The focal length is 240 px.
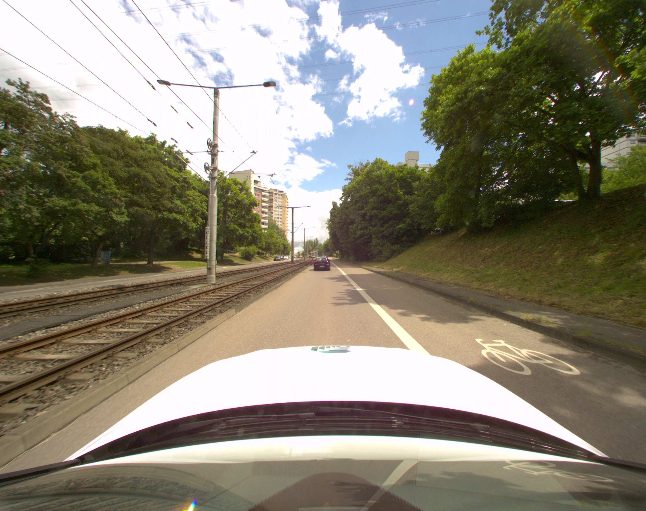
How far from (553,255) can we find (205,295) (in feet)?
44.9

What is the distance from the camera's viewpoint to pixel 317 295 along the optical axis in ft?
30.4

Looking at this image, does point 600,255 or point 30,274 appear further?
point 30,274

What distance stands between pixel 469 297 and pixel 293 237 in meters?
37.4

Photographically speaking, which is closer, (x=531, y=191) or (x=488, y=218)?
(x=488, y=218)

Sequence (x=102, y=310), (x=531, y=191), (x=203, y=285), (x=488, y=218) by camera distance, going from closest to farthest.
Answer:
(x=102, y=310) → (x=203, y=285) → (x=488, y=218) → (x=531, y=191)

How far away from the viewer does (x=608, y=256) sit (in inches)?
294

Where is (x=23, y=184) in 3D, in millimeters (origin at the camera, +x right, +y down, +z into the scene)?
(-14772, -3356, 11754)

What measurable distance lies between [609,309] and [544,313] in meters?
1.14

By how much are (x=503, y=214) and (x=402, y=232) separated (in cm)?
1465

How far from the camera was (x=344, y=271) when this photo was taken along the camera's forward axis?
23613mm

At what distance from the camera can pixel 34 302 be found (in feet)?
25.1

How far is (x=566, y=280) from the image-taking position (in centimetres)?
714

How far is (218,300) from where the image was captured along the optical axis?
28.0ft

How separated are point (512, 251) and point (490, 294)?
5167 mm

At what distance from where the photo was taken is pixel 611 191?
11.9 m

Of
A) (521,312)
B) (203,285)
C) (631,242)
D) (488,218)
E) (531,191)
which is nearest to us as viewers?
(521,312)

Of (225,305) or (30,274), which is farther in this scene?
(30,274)

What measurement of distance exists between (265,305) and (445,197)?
668 inches

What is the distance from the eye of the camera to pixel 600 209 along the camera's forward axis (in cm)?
1054

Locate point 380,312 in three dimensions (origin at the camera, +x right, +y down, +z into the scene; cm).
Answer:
(144, 155, 652)

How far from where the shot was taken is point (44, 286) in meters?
12.8

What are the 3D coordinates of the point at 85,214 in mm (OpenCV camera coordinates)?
(-13660, -2212, 13622)
